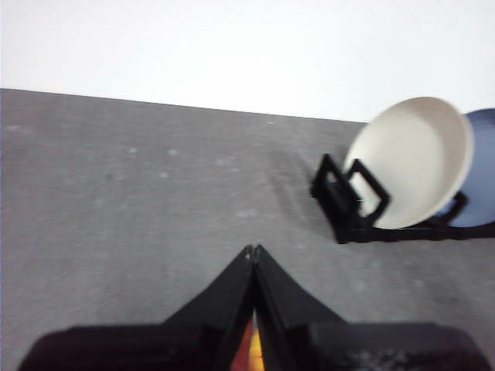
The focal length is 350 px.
### lateral offset of the black plate rack at (339, 201) from the gripper fingers (cm)?
12 cm to the right.

### Approach-axis distance from fingertips to the black plate rack at (339, 201), please. I need it in cm.
35 cm.

